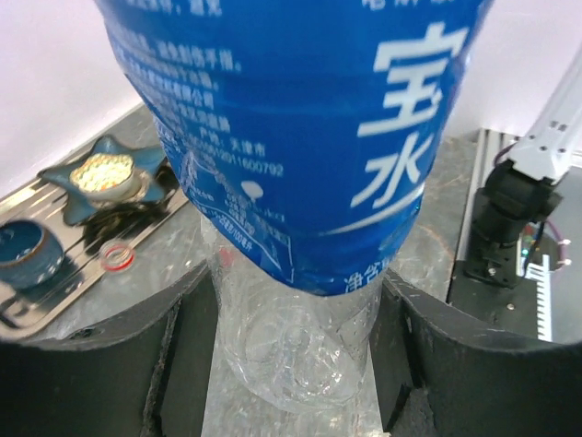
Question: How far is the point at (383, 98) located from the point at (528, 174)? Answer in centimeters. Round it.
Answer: 48

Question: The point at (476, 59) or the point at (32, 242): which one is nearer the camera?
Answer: point at (32, 242)

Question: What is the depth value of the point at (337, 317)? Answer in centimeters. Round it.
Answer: 11

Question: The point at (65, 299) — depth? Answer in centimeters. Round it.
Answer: 48

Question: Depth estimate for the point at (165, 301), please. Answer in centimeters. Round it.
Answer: 10

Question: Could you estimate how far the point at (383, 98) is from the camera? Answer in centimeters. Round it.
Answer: 5

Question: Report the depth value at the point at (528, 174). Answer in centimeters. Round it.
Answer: 44

